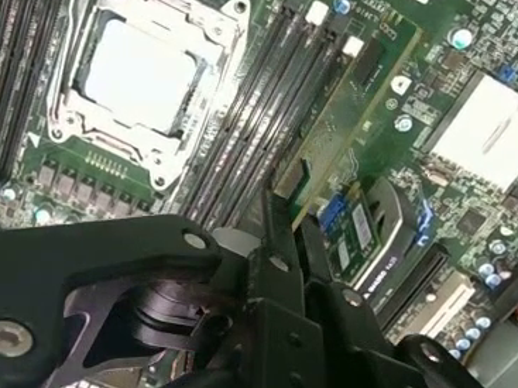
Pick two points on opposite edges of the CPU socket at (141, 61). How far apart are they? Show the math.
True size: about 7.7 cm
Edges: (68, 26), (223, 101)
Size in the image = sqrt((223 - 68)^2 + (101 - 26)^2) = 172 px
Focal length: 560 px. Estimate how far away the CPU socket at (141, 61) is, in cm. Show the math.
Depth = focal length * true size / size in the image = 560 * 7.7 / 172 = 25.1 cm
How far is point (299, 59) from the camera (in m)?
0.25
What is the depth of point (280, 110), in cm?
26.6
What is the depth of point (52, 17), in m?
0.25
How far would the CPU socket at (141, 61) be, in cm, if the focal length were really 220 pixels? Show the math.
Depth = focal length * true size / size in the image = 220 * 7.7 / 172 = 9.8 cm
